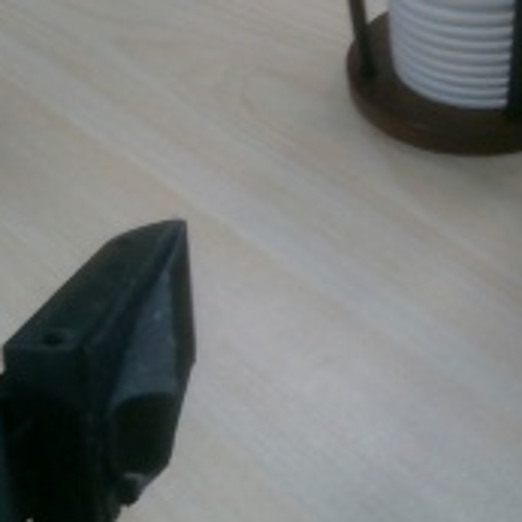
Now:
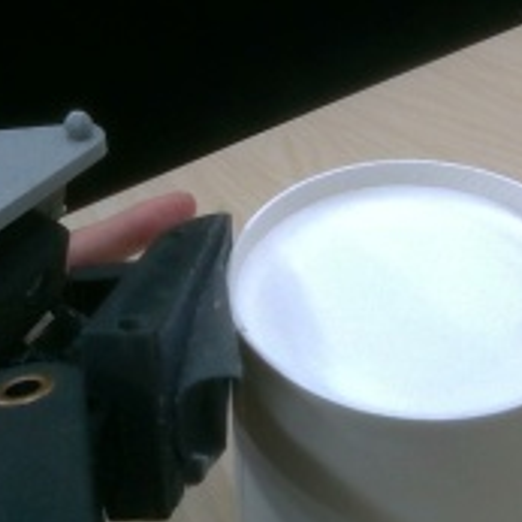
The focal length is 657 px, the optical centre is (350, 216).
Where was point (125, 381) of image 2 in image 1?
on the gripper
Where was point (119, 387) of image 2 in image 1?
on the gripper
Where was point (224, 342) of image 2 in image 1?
on the gripper
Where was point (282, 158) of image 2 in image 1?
out of view
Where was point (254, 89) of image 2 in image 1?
out of view
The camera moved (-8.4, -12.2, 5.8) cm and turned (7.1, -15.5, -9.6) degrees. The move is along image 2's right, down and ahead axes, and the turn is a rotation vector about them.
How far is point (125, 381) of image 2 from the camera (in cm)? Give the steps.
In image 1: it moves with the camera, so can't triangulate
Depth by eye ~ 6.7 cm
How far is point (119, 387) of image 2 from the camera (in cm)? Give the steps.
In image 1: it moves with the camera, so can't triangulate
Depth by eye ~ 6.7 cm
